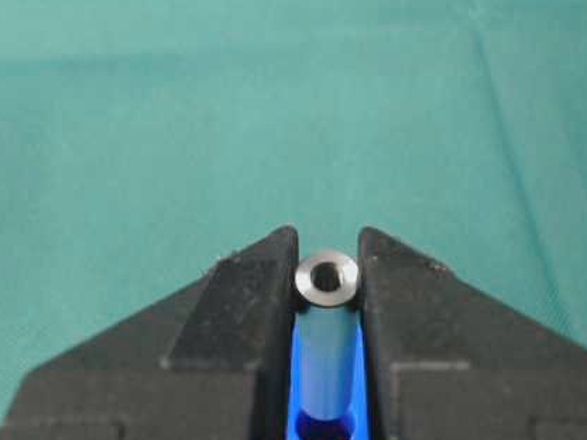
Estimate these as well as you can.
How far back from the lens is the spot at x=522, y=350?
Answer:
Depth: 10.0 cm.
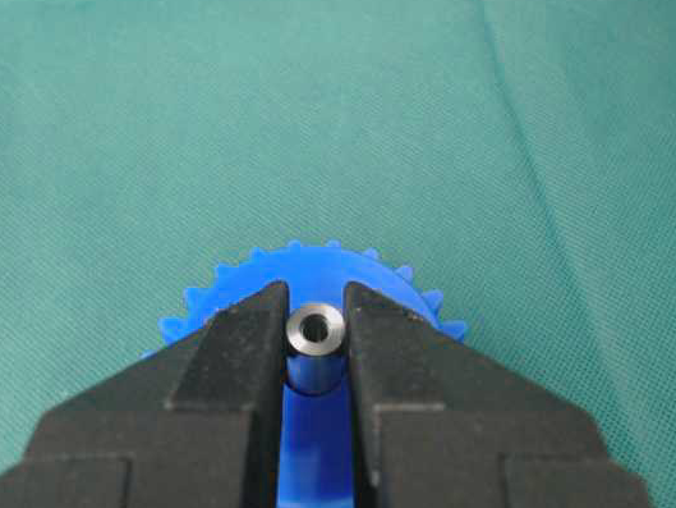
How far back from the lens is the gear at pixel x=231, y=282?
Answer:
Depth: 18.3 cm.
